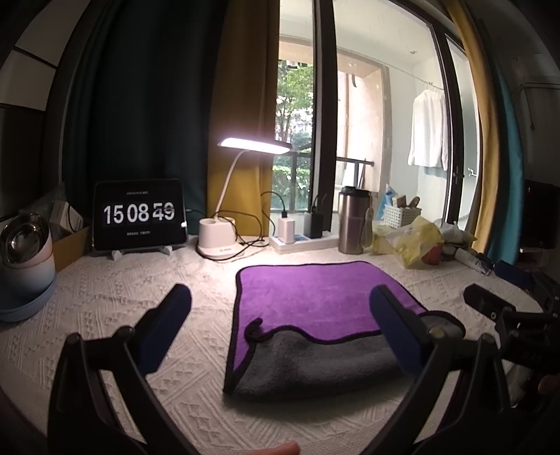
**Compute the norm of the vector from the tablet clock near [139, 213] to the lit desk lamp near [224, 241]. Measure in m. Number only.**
0.225

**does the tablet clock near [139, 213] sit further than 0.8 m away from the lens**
no

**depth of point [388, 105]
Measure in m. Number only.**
1.993

